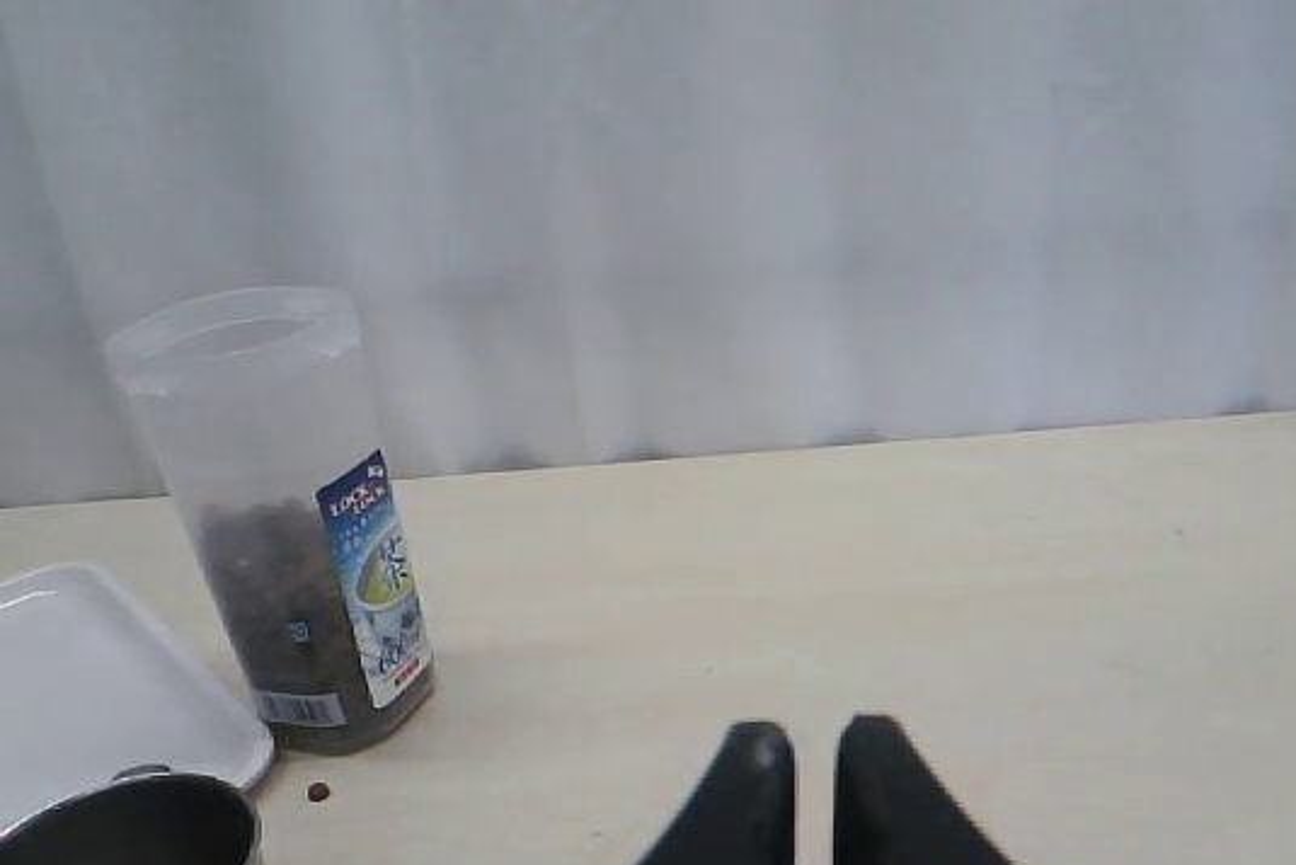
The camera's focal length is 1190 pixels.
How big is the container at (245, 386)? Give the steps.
True size ≈ 18.1 cm
Edges: (214, 296), (399, 726)
Size in pixels = sqrt((399 - 214)^2 + (726 - 296)^2) = 468 px
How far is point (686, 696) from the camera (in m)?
0.500
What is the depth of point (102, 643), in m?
0.577
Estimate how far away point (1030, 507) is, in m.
0.629
